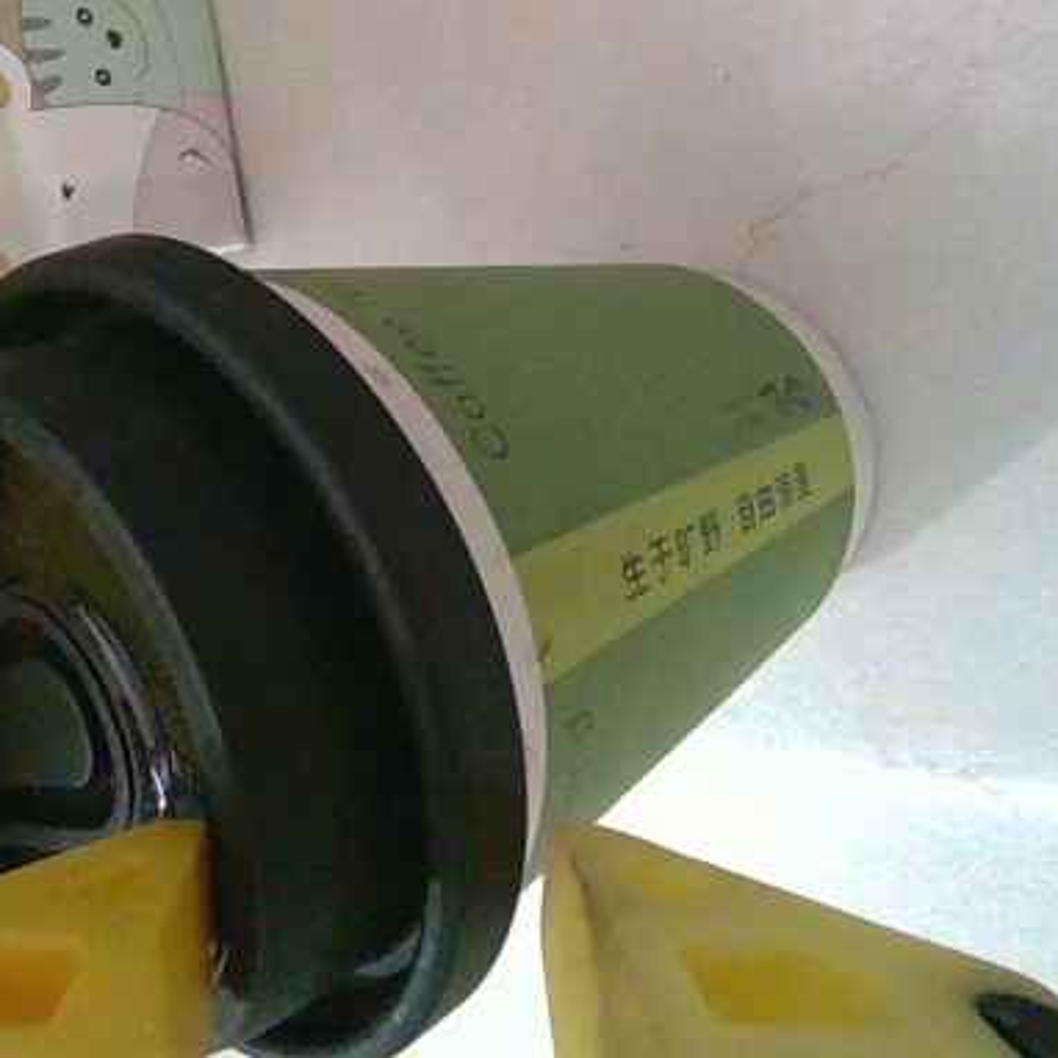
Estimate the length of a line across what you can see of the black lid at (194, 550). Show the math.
True size ≈ 6.8 cm
Endpoints: (167, 241), (239, 1044)
Apparent size = sqrt((239 - 167)^2 + (1044 - 241)^2) = 806 px
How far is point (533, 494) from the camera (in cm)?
9.5
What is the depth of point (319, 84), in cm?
23.6
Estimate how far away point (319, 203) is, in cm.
24.6
